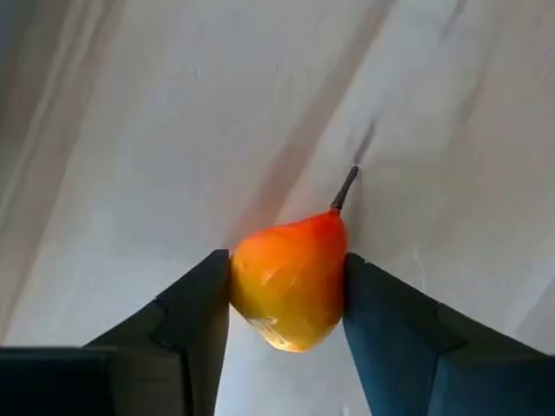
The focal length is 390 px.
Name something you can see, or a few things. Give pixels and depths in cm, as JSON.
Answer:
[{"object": "small orange pear", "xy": [290, 281], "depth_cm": 8.8}]

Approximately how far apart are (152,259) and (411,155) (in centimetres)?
8.1

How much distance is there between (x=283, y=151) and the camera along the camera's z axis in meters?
0.108

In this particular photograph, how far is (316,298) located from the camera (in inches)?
3.54

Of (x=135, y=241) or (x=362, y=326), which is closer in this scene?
(x=362, y=326)

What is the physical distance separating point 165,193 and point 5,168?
0.147ft

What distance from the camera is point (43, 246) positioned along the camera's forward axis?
0.108 metres

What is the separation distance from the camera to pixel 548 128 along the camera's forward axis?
11.5 centimetres

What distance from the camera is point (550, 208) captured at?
0.396 feet

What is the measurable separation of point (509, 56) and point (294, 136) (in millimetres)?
62

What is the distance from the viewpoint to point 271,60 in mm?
102

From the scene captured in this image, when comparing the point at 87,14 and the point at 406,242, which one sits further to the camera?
the point at 406,242

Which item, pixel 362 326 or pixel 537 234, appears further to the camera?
pixel 537 234

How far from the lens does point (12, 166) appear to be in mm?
102

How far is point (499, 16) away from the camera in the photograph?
0.106 m

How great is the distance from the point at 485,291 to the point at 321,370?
0.188ft

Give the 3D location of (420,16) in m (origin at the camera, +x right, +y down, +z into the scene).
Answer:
(0.037, -0.050, 0.104)

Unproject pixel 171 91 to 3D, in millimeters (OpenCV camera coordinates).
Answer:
(-28, -31, 101)
